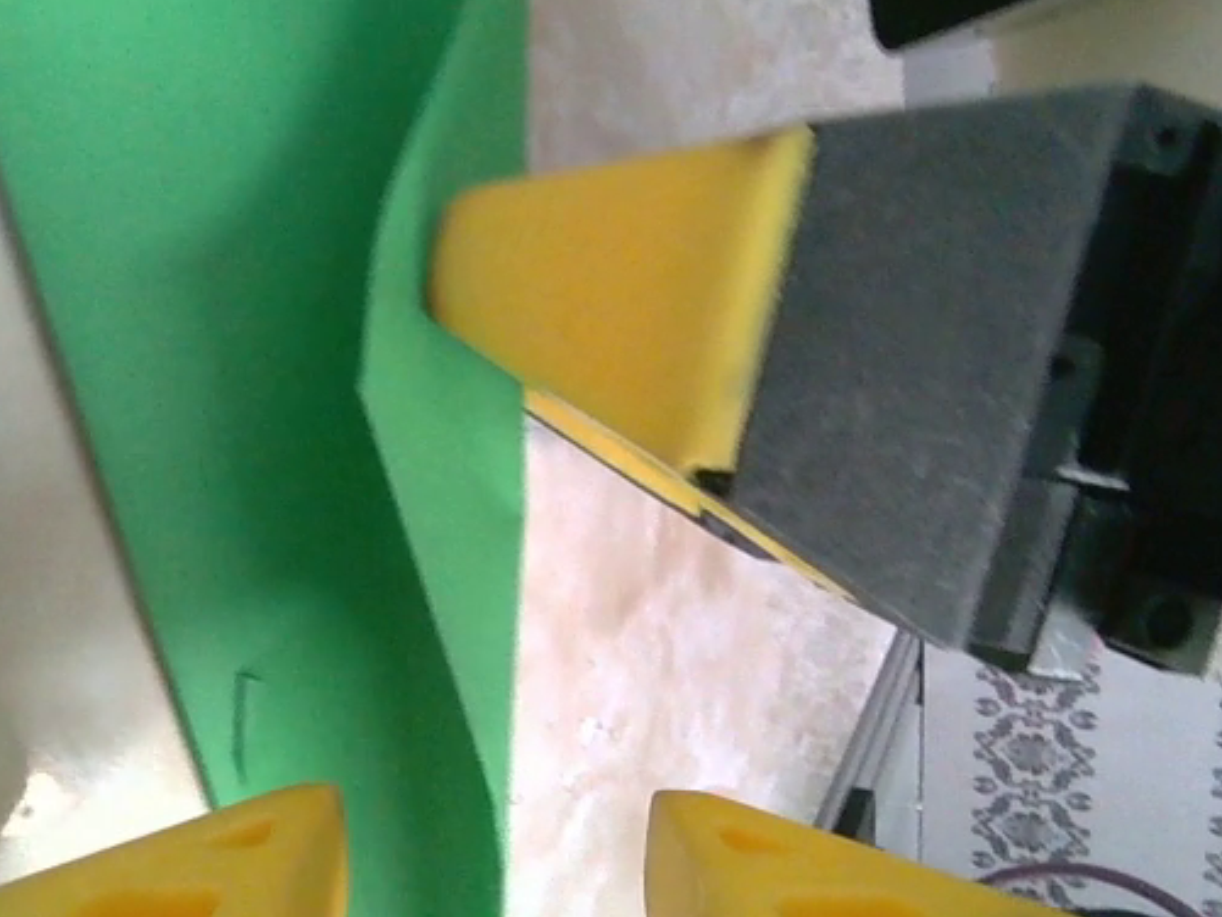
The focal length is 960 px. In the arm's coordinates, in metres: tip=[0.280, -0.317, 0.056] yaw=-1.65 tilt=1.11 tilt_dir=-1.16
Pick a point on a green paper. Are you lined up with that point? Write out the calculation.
Green paper: pixel (198, 69)
Going straight down, the gripper lands at: (206, 771)
Gap right in the image ≈ -0.003 m
Gap up in the image ≈ 0.080 m
Image right, in the arm's axes = (cos(yaw), sin(yaw)) = (cos(-1.65), sin(-1.65)) = (-0.079, -0.997)
Image up, in the arm's axes = (-sin(yaw), cos(yaw)) = (0.997, -0.079)
Move = gap right × image right + gap up × image up = -0.003 × (-0.079, -0.997) + 0.080 × (0.997, -0.079) = (0.080, -0.003) m
New position = tip + move = (0.280, -0.317) + (0.080, -0.003) = (0.360, -0.320) m
Length of the move = √(0.080² + (-0.003)²) = 0.080 m
Lined up (within 0.02 m)? 0.080 ≥ 0.02, so no
